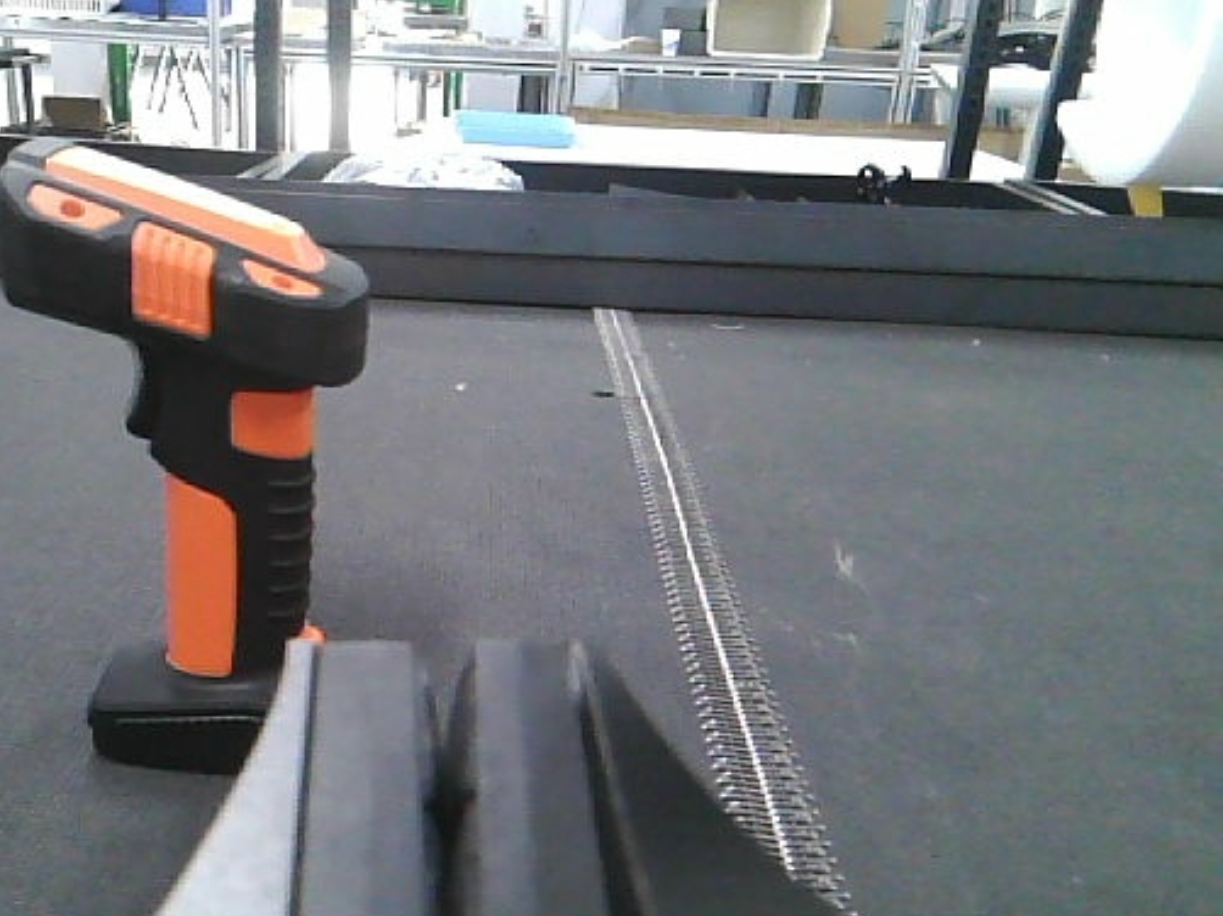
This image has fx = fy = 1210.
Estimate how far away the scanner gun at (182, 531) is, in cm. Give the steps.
Actual size ≈ 17.7 cm
Edge pixels: (182, 181), (182, 768)
Apparent size = 768 - 181 = 587 px
Distance = focal length × actual size / apparent size = 1210 × 17.7 / 587 = 36.5 cm
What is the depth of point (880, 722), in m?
0.41
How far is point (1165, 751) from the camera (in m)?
0.40
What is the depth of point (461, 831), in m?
0.09
